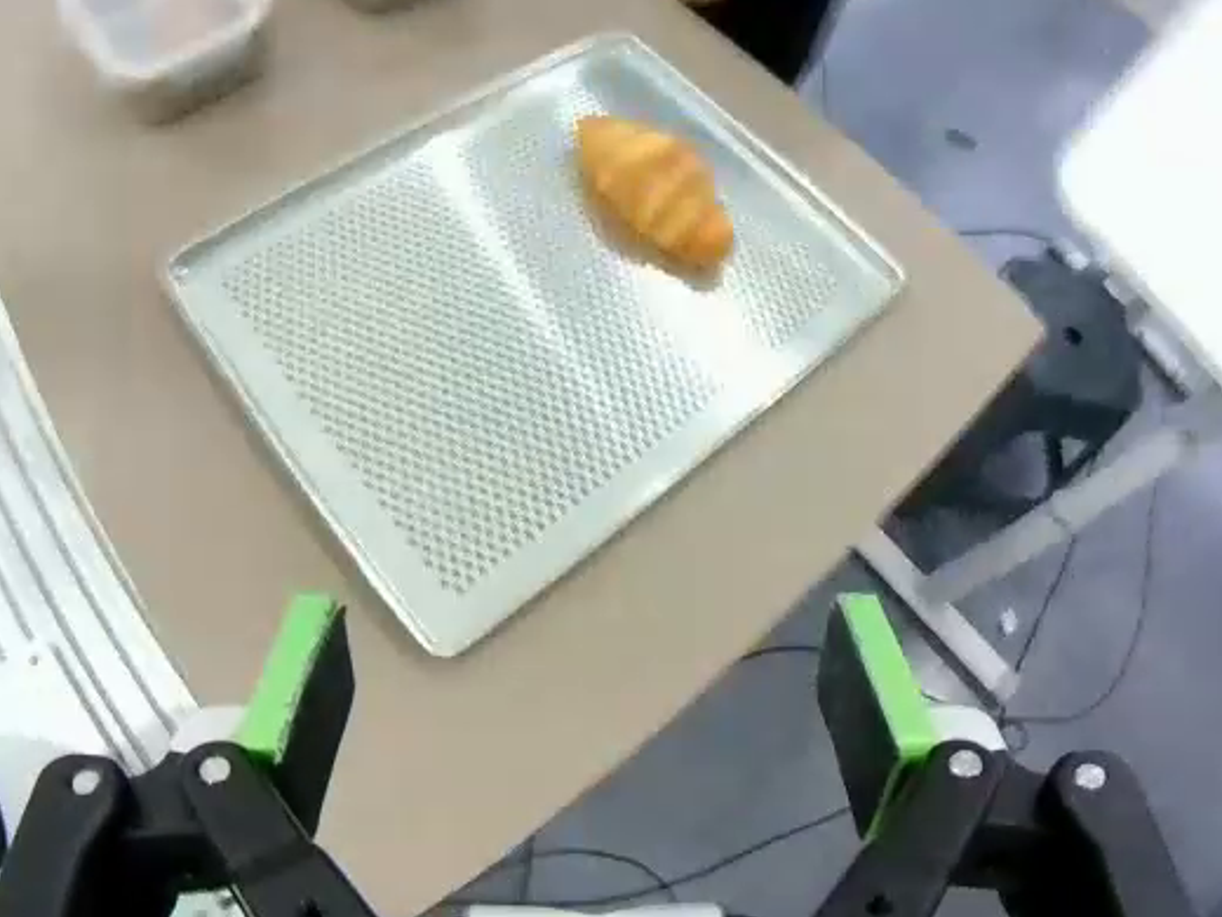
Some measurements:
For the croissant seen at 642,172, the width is 6.7 cm.
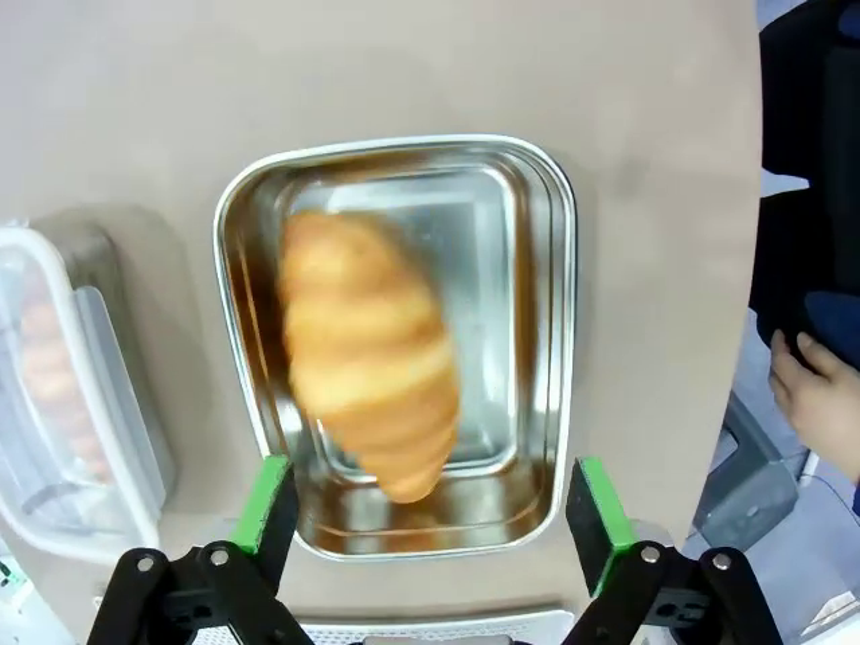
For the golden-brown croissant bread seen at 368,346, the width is 6.4 cm.
